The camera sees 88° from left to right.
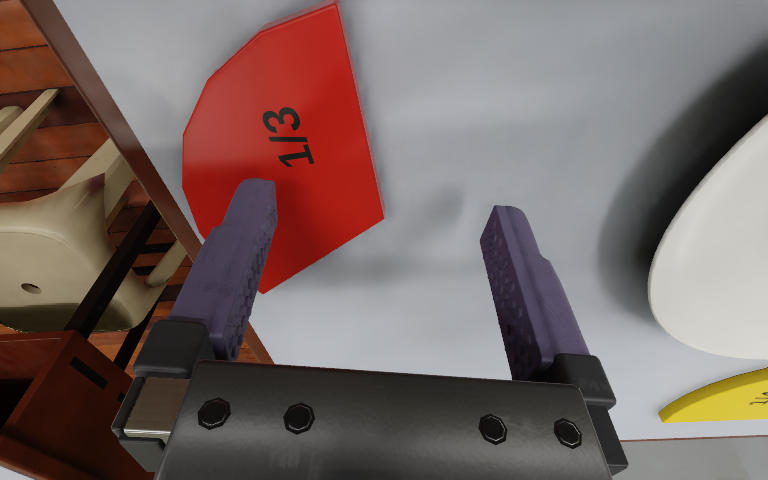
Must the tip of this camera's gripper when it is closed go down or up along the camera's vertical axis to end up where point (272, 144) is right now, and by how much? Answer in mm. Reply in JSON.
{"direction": "up", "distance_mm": 22}

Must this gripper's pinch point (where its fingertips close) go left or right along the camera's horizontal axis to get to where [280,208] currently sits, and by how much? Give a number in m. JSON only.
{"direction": "left", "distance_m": 0.039}

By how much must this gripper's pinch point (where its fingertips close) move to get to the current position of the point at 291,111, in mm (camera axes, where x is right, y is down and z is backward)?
(-28, -30, 9)

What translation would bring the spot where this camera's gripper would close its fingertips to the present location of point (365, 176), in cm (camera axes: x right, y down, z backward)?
(-0.6, -1.3, -0.9)

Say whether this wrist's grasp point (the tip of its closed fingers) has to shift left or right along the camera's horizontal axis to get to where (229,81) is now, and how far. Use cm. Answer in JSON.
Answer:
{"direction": "left", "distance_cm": 4.5}

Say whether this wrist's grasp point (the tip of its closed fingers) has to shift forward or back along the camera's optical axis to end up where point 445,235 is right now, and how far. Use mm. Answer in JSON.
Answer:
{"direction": "forward", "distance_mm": 40}

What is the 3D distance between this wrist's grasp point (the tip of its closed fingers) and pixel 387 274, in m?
0.063

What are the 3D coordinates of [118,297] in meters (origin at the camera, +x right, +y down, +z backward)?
(-0.464, 0.100, -0.691)

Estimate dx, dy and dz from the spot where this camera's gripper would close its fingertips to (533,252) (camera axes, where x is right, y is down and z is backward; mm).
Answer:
(42, 13, 18)

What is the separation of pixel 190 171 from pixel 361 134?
0.061 metres

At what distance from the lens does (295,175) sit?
138 mm

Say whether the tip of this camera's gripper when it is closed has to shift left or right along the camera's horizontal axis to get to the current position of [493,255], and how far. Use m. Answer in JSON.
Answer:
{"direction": "right", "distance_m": 0.034}

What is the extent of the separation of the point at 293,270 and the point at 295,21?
10.1 centimetres

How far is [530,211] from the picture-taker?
160 mm

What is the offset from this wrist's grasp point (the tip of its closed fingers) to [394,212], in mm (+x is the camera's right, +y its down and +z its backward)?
(4, -2, -31)

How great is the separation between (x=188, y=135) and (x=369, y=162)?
0.193 ft

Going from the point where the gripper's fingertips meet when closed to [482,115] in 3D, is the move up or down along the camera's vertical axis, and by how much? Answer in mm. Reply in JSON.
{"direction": "up", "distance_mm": 32}

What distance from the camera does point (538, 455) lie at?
0.063 metres

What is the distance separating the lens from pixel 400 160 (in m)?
0.143

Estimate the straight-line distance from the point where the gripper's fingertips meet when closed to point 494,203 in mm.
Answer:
52
